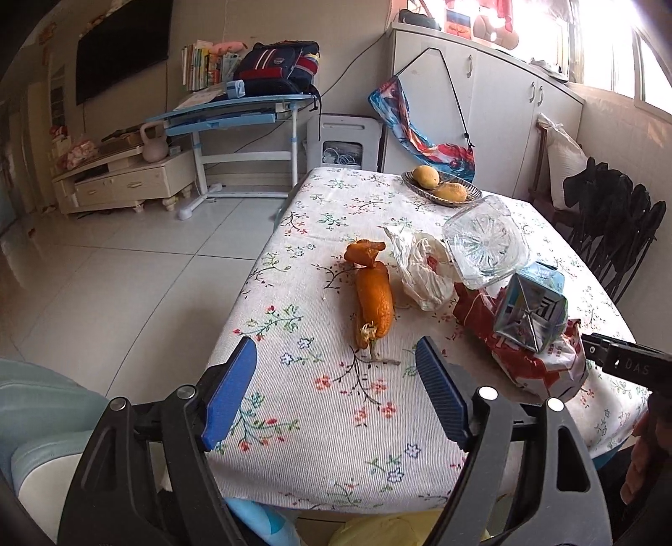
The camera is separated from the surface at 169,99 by 115.2cm.
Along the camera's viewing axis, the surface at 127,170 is 109.6cm out.
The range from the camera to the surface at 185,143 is 123.9cm.
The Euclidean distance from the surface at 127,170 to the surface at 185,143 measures 41.5cm.
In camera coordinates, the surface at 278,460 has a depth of 11.0cm.
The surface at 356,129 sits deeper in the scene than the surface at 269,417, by 96.1cm.
